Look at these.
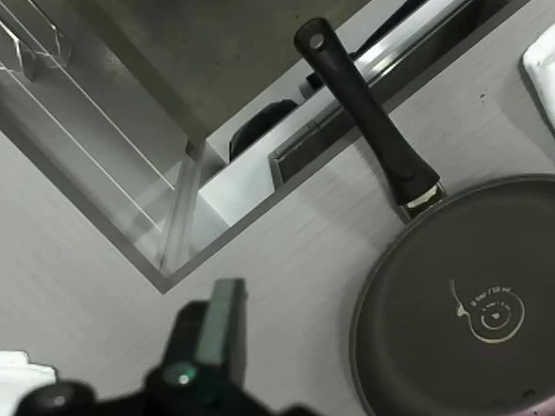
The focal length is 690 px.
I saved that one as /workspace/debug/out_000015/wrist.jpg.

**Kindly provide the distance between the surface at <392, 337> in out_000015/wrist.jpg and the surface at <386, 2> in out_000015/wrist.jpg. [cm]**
approx 91 centimeters

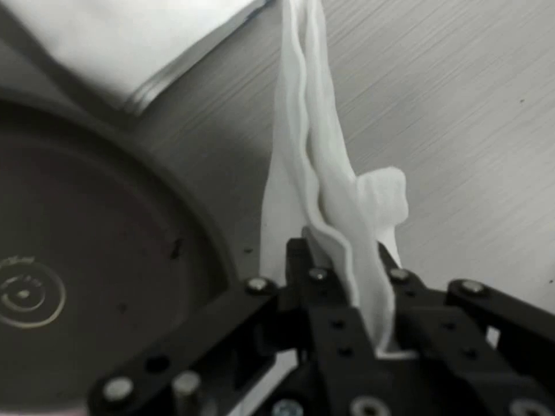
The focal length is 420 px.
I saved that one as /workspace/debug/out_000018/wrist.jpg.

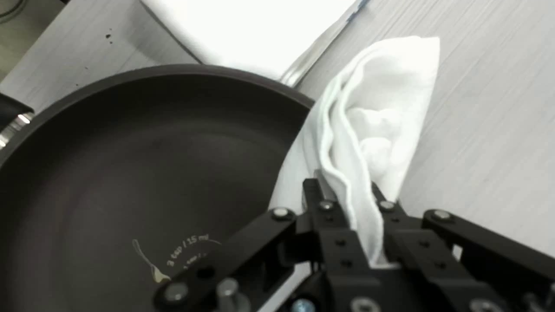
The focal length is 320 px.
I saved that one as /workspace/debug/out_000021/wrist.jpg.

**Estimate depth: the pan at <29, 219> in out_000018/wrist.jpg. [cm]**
It's about 29 centimeters away.

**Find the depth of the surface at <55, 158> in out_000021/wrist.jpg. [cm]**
Roughly 24 centimeters.

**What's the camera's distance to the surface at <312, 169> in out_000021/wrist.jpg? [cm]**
Depth: 16 centimeters.

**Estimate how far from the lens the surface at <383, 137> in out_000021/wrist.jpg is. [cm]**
Close to 17 centimeters.

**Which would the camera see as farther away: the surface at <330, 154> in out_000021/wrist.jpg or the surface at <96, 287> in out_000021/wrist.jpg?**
The surface at <96, 287> in out_000021/wrist.jpg is further.

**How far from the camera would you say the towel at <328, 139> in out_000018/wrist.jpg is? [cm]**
Approximately 16 centimeters.

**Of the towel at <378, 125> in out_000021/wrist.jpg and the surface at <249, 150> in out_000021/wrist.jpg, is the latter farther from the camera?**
yes

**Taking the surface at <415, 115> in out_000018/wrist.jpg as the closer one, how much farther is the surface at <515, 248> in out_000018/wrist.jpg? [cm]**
Depth difference is 7 centimeters.

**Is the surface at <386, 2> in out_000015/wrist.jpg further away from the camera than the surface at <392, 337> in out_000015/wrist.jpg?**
yes

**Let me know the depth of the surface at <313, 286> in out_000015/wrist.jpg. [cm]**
The depth is 68 centimeters.

